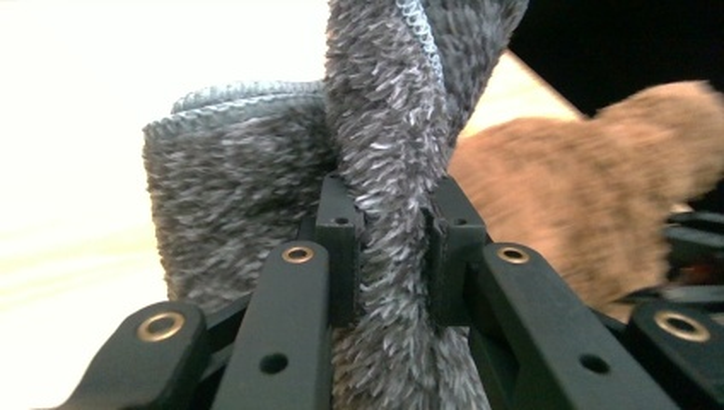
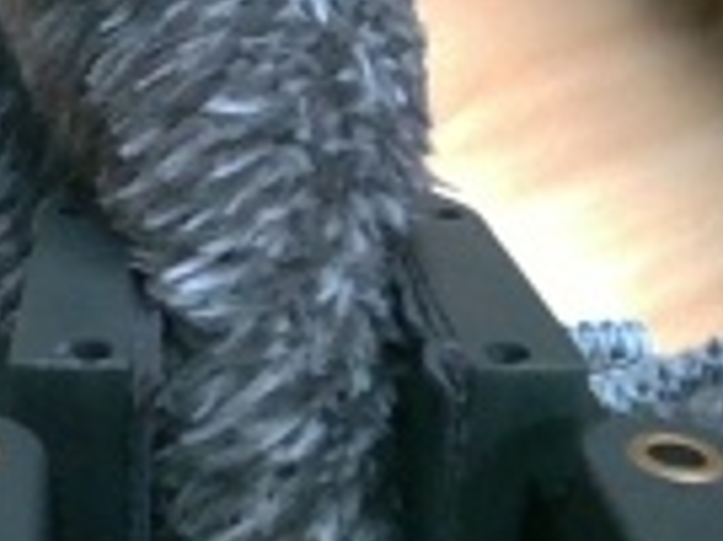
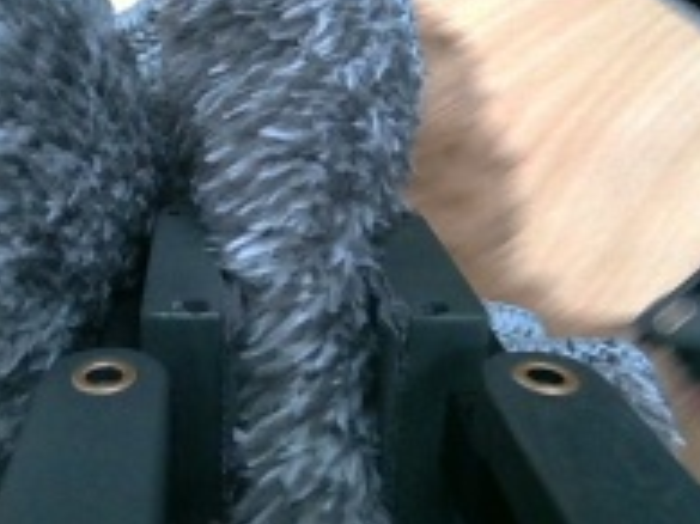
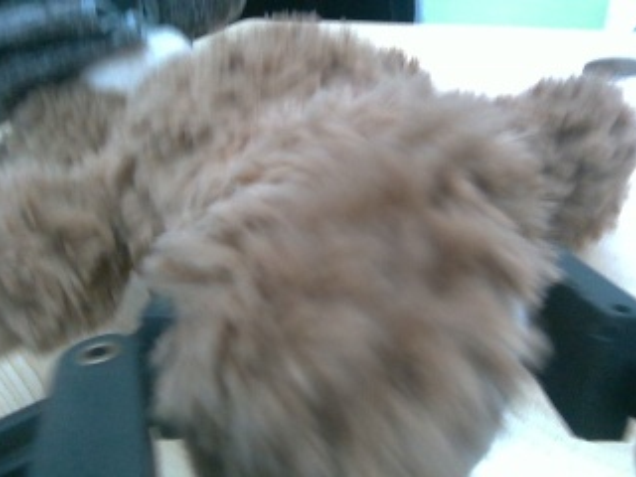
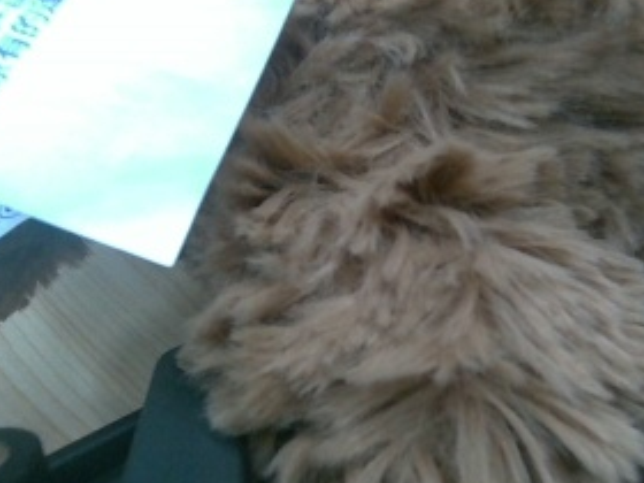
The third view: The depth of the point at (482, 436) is 0.077 m.
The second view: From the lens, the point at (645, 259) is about 0.207 m away.
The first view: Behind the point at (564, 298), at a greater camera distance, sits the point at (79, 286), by 0.140 m.
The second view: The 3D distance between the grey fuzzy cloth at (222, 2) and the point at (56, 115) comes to 0.018 m.
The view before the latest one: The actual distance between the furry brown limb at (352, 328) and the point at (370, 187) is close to 0.023 m.
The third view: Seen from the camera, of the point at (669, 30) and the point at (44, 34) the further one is the point at (669, 30).
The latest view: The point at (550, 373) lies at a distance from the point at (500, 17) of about 0.050 m.
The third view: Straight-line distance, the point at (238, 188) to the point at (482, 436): 0.041 m.
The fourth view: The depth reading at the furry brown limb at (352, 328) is 0.064 m.
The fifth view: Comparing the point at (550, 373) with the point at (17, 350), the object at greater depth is the point at (17, 350).
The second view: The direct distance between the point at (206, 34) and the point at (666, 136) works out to 0.146 m.
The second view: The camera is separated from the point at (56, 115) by 0.100 m.
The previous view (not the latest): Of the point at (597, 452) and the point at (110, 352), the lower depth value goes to the point at (110, 352).
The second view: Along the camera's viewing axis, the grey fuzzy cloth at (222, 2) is 0.095 m out.
